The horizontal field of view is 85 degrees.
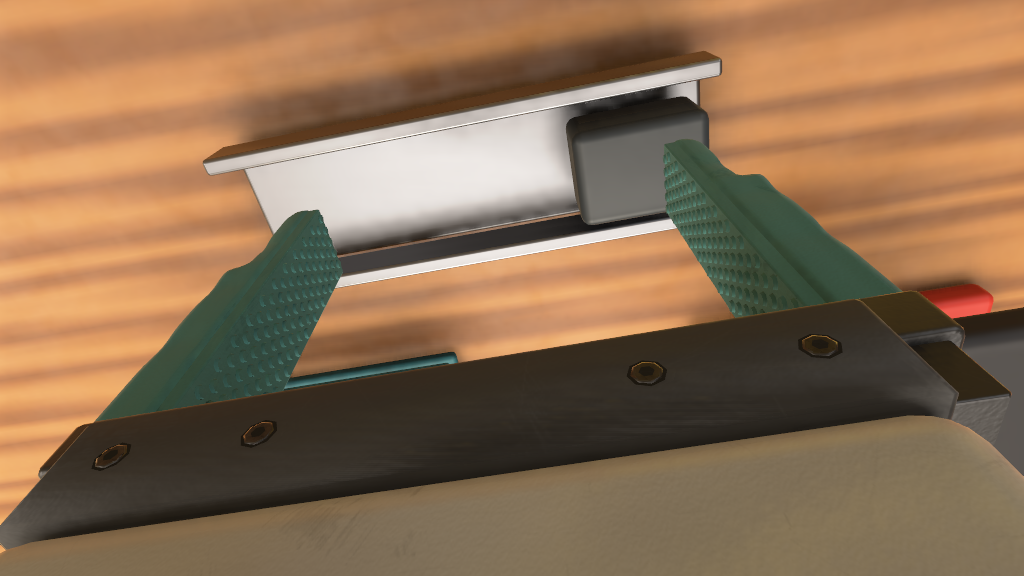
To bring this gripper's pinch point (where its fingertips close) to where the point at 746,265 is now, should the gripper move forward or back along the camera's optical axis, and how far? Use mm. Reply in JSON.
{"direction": "back", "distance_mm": 69}

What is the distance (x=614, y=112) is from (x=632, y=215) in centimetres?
4.8

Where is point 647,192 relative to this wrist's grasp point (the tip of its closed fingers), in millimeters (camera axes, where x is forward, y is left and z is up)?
(70, -67, 18)

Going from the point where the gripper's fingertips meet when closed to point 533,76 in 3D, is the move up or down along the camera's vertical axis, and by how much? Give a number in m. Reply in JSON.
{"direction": "up", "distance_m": 0.082}

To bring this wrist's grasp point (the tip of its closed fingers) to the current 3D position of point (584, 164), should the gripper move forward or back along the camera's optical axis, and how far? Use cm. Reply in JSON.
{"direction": "forward", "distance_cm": 6.3}

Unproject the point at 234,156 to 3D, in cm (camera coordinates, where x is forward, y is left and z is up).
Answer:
(26.0, 12.8, 6.1)

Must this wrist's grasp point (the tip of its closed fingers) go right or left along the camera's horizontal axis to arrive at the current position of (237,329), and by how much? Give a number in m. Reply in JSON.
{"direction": "left", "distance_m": 0.056}

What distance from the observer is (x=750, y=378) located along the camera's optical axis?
65mm

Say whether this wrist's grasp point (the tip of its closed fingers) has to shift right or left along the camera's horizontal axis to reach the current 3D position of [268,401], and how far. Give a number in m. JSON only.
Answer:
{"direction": "left", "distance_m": 0.028}

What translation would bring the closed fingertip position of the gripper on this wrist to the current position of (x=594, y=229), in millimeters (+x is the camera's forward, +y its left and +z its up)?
(98, -47, 4)

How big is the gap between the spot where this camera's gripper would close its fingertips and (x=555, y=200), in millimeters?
128

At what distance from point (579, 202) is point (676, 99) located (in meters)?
0.065

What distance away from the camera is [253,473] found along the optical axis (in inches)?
2.64

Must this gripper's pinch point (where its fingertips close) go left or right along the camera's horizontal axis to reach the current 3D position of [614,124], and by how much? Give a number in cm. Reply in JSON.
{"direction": "right", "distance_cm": 5.0}

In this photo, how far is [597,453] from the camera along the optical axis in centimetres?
6.1

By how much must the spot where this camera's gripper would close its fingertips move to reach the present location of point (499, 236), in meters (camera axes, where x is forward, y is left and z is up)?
(0.111, 0.001, 0.002)

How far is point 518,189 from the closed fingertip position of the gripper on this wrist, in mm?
123

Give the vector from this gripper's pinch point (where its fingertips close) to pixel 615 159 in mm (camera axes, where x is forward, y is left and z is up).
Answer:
(62, -51, 31)

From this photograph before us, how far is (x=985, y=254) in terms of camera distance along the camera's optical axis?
0.340 metres

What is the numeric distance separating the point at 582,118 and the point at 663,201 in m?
0.054
